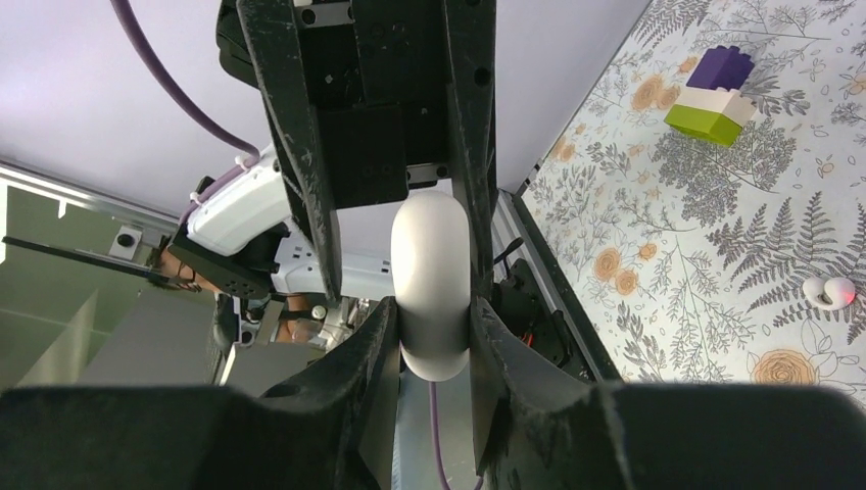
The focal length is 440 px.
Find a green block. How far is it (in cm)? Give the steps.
Pixel: (699, 123)
Edges: (667, 113), (738, 134)
Size in pixels = √((738 - 667)² + (134 - 113)²) = 74 px
Actual size ≈ 6.8 cm
Distance = focal length × actual size / size in pixels = 440 × 6.8 / 74 = 40.4 cm
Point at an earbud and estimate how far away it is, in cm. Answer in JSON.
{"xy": [831, 293], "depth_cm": 28.7}
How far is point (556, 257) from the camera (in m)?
0.60
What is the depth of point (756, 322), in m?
0.34
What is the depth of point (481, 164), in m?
0.17
